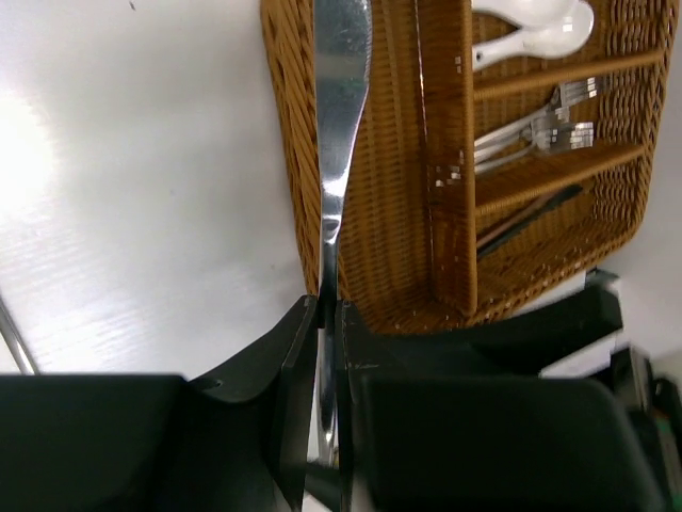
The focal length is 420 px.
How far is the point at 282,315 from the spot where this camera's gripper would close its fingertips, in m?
0.176

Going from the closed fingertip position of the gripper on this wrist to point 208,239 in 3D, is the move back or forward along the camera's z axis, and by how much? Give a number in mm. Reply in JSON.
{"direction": "forward", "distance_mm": 124}

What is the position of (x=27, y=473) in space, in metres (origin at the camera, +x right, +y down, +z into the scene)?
(-0.022, 0.015, 0.030)

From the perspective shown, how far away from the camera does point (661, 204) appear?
522mm

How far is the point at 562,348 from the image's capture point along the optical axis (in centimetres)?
16.0

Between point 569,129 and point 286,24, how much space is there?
1.073 ft

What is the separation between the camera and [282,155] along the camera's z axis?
28.4 cm

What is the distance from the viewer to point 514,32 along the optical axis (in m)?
0.348

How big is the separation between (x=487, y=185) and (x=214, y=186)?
0.233m

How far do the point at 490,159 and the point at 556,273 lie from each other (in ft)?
0.420

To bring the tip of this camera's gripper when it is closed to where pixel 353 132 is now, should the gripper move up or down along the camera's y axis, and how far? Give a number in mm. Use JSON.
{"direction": "up", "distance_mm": 53}

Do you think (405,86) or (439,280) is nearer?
(405,86)

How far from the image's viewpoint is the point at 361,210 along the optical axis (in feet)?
1.059

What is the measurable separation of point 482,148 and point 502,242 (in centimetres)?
10.4

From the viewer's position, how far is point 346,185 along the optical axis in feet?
0.419

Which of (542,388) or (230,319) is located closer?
(542,388)

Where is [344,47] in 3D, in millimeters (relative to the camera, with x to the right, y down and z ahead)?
(1, -56, 110)

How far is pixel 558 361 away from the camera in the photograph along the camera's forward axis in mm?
164

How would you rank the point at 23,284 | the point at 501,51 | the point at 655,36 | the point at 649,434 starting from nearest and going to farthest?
the point at 649,434 < the point at 23,284 < the point at 501,51 < the point at 655,36

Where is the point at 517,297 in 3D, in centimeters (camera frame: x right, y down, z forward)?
(15.8, 3.3, 37.4)

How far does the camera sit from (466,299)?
1.124 ft

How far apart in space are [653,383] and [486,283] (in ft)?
0.782

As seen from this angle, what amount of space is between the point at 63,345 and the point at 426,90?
29.4 centimetres

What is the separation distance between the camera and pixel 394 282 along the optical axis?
1.195 feet

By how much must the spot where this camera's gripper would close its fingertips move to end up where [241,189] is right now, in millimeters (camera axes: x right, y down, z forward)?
(-59, -63, 126)

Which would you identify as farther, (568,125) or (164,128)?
(568,125)

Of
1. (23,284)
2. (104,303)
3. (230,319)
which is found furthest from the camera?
(230,319)
